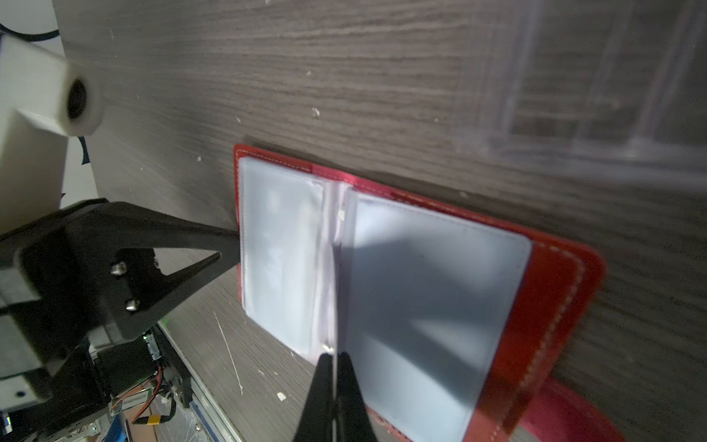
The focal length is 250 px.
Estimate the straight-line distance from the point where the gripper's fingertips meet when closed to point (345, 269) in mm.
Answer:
34

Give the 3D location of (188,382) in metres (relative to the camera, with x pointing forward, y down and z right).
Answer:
(0.325, 0.196, -0.198)

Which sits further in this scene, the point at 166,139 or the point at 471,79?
the point at 166,139

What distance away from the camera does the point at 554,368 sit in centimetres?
7.5

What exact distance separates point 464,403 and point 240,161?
14.5 centimetres

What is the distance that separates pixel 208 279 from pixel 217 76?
0.114m

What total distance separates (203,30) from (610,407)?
0.753ft

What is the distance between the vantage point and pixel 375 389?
0.112 metres

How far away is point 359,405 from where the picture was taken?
0.222ft

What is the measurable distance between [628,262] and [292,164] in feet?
0.383

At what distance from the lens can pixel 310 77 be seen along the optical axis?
0.344 feet

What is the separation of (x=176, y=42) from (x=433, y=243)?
0.200 meters

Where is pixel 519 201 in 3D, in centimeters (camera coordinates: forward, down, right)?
(7.1, -0.6, 5.2)

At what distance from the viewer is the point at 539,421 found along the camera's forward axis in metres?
0.078

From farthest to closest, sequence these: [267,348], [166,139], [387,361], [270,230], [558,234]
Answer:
1. [166,139]
2. [267,348]
3. [270,230]
4. [387,361]
5. [558,234]

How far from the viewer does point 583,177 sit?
0.062m

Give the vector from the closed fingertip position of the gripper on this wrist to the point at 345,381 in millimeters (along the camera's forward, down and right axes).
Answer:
(-18, -5, 3)

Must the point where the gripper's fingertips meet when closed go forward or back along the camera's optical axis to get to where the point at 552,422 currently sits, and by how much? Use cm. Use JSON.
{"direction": "back", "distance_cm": 1.8}

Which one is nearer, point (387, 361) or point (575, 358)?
point (575, 358)

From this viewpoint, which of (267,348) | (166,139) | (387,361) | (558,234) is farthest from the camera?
(166,139)

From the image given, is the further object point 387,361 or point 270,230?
point 270,230

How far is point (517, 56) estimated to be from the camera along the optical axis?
0.211 feet

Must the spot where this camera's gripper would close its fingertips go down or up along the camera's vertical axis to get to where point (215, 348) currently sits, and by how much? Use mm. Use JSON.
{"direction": "down", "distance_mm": 69}

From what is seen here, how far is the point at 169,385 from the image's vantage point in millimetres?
364

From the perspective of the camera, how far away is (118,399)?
329 mm

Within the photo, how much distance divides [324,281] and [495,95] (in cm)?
9.2

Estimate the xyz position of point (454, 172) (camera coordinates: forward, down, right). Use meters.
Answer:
(0.079, -0.015, 0.037)
